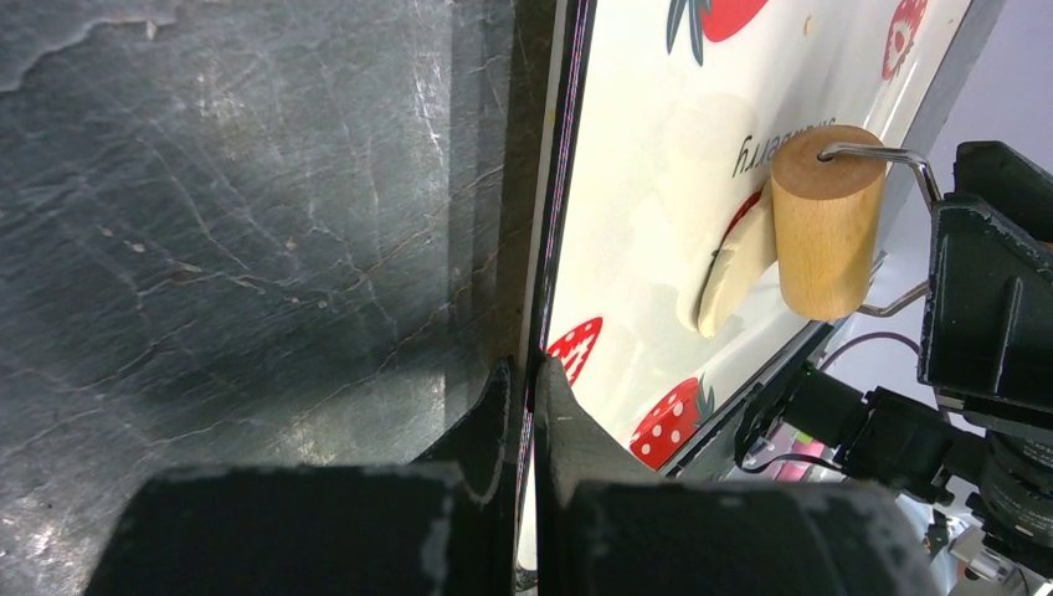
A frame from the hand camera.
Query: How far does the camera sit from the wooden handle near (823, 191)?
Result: Approximately 20.9 cm.
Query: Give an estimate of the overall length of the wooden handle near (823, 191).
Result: Approximately 8.6 cm.
